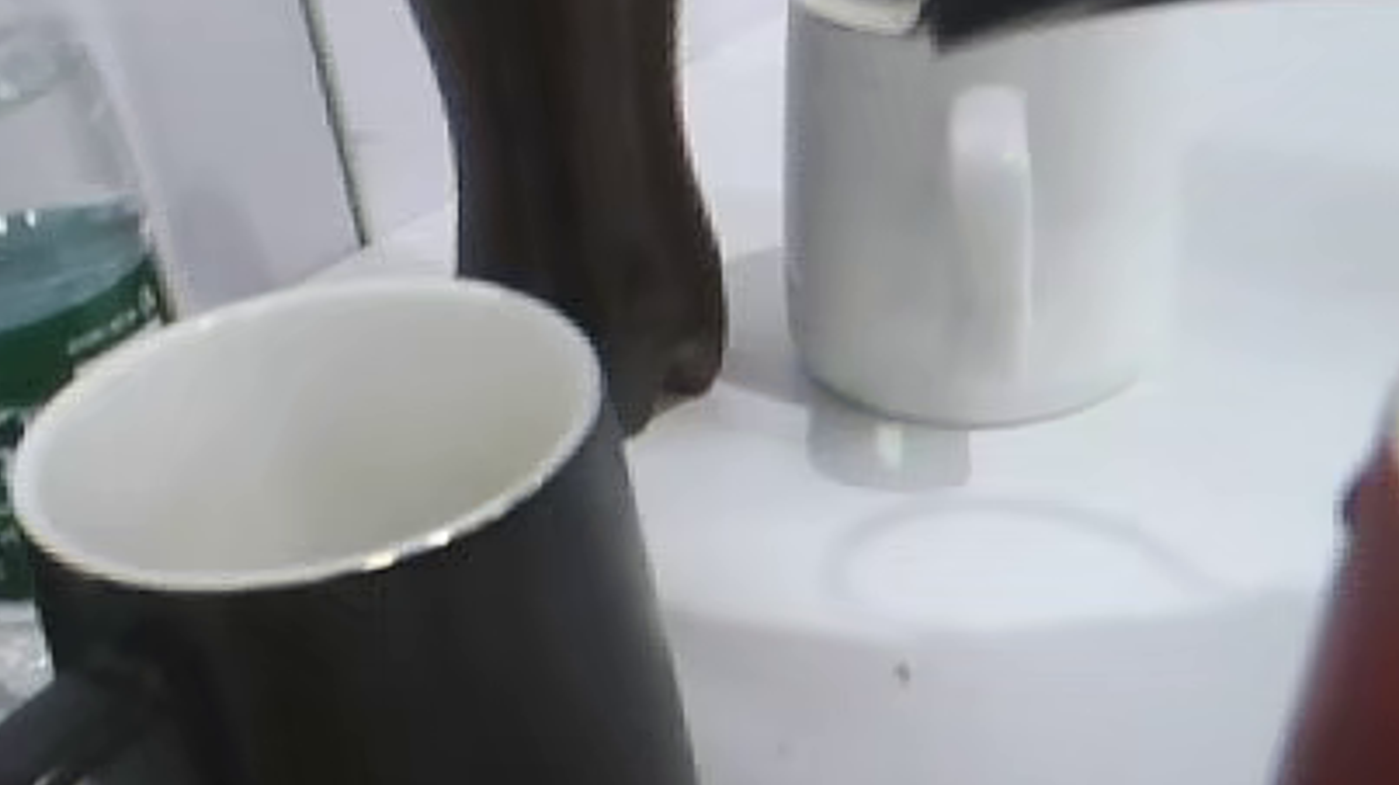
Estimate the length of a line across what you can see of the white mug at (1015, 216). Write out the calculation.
Physical size ≈ 7.7 cm
Endpoints: (788, 204), (1176, 225)
Apparent size = √((1176 - 788)² + (225 - 204)²) = 389 px
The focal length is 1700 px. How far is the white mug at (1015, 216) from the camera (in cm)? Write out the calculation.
Distance = focal length · physical size / apparent size = 1700 · 7.7 / 389 = 33.7 cm
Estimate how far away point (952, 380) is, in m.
0.343
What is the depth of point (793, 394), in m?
0.371
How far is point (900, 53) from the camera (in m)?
0.302
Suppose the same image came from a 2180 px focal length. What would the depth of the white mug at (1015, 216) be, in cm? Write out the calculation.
Distance = focal length · physical size / apparent size = 2180 · 7.7 / 389 = 43.2 cm
